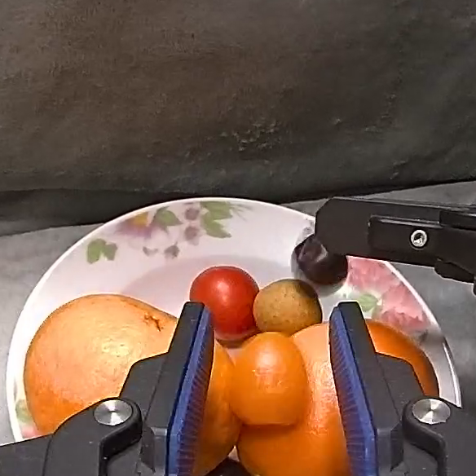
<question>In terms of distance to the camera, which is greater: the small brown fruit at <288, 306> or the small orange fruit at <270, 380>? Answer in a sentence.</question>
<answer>It would be the small brown fruit.</answer>
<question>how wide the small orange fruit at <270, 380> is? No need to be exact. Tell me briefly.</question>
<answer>Somewhere near 0.02m.</answer>
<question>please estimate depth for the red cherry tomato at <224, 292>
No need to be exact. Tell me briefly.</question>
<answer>Maybe 0.21m.</answer>
